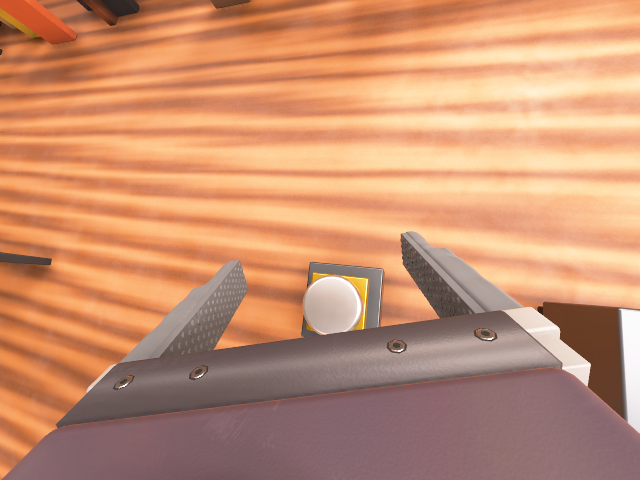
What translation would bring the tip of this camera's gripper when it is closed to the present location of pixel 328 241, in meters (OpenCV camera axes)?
(0.010, -0.014, 0.154)

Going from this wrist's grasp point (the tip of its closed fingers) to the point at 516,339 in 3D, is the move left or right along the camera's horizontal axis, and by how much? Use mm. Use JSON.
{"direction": "right", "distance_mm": 43}

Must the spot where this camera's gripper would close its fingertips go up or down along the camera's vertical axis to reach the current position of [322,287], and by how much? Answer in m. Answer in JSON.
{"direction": "down", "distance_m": 0.026}

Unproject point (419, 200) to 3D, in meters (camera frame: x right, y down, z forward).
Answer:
(0.119, -0.047, 0.318)

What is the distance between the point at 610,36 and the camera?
0.965 feet

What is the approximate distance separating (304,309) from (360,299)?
1.98 inches

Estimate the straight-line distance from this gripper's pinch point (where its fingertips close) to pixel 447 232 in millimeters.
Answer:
188

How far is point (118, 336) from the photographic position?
1.312ft

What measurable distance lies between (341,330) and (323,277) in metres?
0.047

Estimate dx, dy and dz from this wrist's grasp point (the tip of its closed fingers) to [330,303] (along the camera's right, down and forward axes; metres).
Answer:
(0.008, 0.039, 0.046)

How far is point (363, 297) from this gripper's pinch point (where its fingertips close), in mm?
83

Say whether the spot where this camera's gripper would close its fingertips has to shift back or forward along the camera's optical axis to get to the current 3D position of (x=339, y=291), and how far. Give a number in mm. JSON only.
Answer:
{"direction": "forward", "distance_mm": 46}

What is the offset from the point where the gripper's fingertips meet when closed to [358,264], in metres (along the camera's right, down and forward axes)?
(0.046, 0.014, 0.138)

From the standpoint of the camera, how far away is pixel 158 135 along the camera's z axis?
1.482ft

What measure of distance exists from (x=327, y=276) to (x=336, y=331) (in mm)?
47

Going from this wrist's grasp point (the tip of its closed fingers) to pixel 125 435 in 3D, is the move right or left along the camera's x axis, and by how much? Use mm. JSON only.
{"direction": "left", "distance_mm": 40}

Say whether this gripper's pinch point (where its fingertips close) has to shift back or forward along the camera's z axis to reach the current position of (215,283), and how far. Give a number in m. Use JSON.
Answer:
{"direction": "back", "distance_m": 0.033}

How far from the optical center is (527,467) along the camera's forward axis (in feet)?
0.121

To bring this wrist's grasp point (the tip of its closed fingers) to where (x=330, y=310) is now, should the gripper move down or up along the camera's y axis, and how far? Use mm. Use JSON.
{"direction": "down", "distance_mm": 45}

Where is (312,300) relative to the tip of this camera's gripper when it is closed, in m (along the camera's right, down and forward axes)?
(-0.007, 0.038, 0.051)
